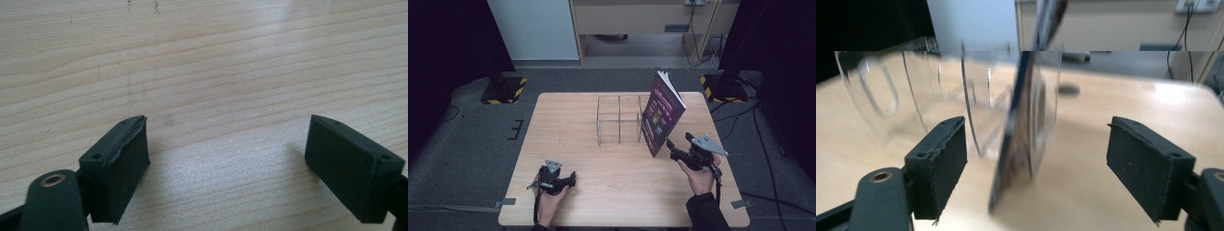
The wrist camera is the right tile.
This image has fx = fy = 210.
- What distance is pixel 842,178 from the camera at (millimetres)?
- 292 millimetres.
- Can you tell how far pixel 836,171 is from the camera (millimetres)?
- 304 millimetres.
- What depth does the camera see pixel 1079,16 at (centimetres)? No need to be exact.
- 133 centimetres.
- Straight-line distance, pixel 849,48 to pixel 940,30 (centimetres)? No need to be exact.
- 66 centimetres.
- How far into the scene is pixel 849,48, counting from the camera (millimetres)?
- 1333 millimetres.
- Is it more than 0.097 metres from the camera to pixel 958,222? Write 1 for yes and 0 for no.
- 1
